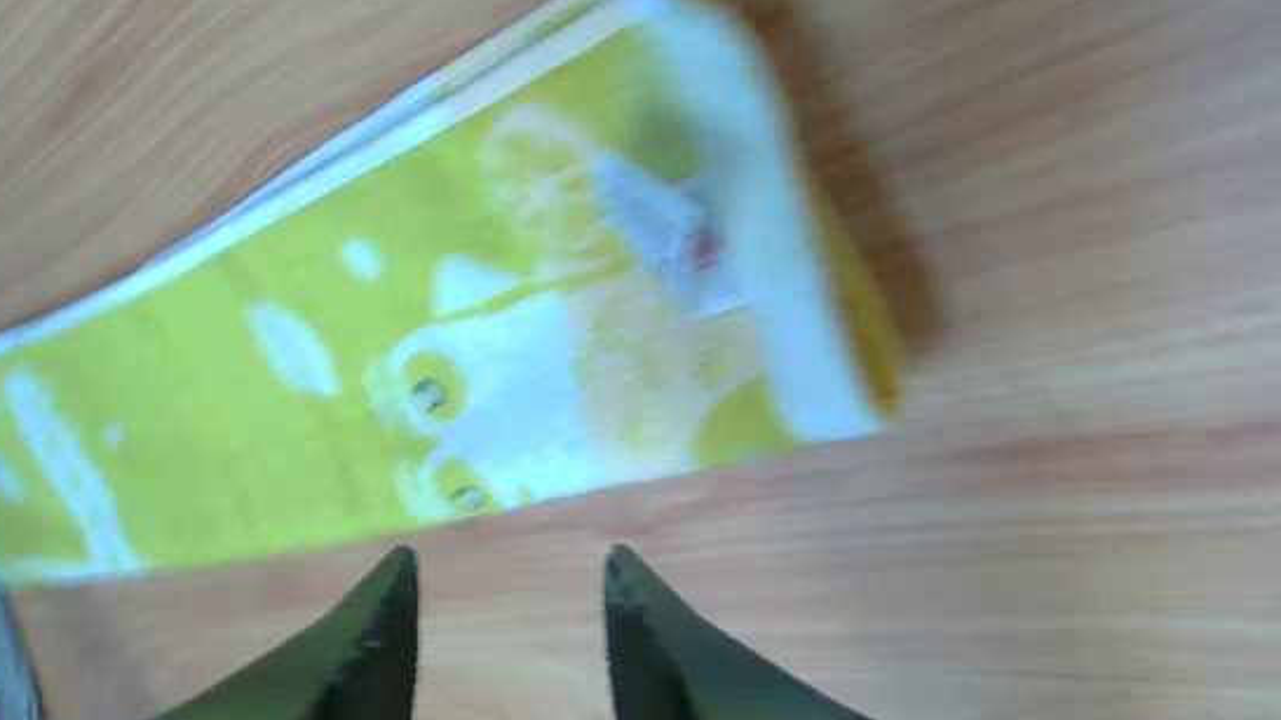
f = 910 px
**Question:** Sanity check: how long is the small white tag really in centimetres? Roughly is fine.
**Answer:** around 5 cm

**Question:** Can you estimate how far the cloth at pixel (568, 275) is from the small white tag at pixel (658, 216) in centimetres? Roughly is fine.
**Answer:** They're about 3 cm apart.

